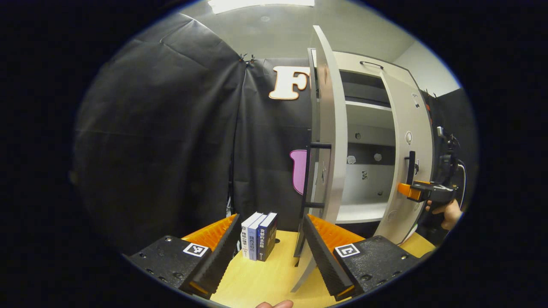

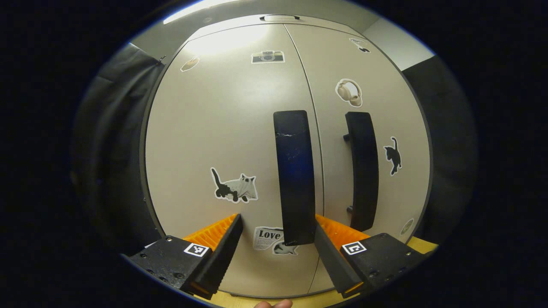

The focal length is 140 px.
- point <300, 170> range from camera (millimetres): 106
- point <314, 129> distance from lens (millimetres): 146
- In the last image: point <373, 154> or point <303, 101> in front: point <373, 154>
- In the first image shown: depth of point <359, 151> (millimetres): 610
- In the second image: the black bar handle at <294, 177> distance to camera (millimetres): 106
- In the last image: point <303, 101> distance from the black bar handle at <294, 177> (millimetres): 104
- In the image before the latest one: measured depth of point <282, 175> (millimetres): 779
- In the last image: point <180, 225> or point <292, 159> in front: point <292, 159>
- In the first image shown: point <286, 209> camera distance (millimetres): 779
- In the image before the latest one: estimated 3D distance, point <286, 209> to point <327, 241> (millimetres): 759
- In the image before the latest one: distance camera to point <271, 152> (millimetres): 790
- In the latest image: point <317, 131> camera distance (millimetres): 146
